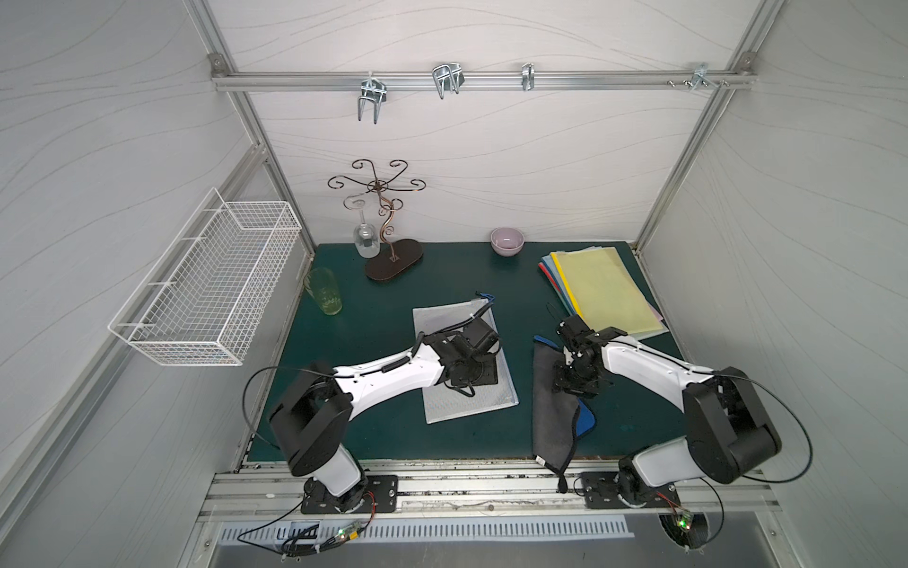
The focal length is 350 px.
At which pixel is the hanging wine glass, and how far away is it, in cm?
(365, 244), 99.5 cm
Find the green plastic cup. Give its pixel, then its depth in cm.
(321, 285), 100.9 cm
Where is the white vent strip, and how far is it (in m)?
(589, 527), 0.717 m
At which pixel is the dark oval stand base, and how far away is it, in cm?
(395, 260), 118.5 cm
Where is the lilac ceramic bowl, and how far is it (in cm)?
(505, 242), 121.4 cm
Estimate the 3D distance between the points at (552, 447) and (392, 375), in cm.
49.7
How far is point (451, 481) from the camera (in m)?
0.773
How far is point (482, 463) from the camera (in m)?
0.818
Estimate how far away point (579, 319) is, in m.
0.757
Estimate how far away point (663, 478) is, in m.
0.597
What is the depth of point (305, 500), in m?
0.737
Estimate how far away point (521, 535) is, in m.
0.709
